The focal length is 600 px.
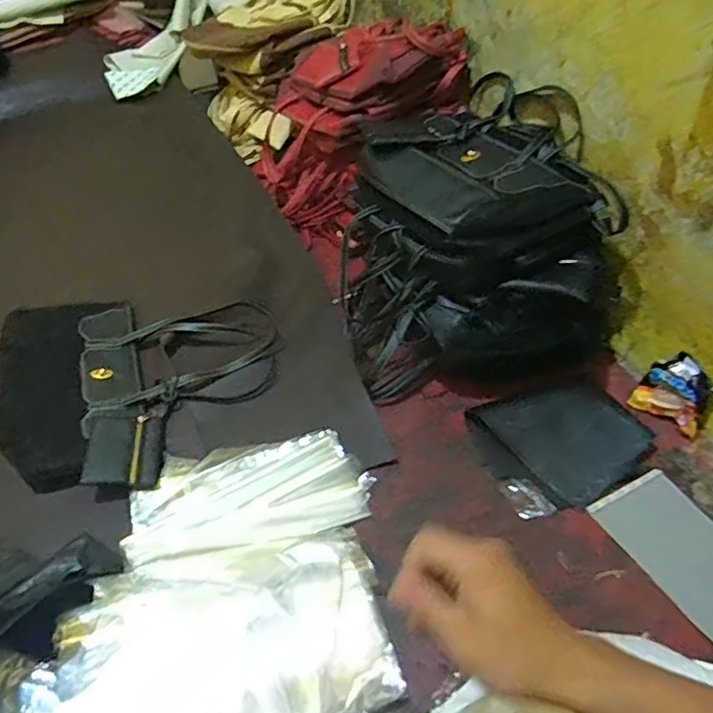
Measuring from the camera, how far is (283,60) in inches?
59.04

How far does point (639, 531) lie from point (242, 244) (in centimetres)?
99.4

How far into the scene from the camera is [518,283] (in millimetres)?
904

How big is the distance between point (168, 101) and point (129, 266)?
834 mm

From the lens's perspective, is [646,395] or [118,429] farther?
[646,395]

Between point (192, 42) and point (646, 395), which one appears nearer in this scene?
point (646, 395)

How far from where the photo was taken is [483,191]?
0.93m

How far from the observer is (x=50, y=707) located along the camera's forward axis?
666 millimetres

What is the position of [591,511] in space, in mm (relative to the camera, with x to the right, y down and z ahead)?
(322, 212, 891)

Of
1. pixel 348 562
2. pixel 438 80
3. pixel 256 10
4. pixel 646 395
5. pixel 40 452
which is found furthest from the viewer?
pixel 256 10

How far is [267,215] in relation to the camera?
55.27 inches

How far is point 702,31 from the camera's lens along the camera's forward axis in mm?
764

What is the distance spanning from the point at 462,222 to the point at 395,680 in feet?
1.95

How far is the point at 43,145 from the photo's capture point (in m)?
1.85

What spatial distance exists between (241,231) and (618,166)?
0.83 m

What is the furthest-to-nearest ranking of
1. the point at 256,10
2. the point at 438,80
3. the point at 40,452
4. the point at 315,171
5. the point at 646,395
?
the point at 256,10
the point at 315,171
the point at 438,80
the point at 646,395
the point at 40,452

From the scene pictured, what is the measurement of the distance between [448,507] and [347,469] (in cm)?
15.2

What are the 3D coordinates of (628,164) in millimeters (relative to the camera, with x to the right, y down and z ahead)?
(415, -297, 946)

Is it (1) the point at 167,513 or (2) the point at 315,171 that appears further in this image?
(2) the point at 315,171

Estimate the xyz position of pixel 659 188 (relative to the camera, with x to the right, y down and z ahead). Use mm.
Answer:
(439, -247, 905)

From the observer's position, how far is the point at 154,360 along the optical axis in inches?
42.16

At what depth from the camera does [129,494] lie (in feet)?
2.88

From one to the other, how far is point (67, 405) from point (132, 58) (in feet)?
5.76
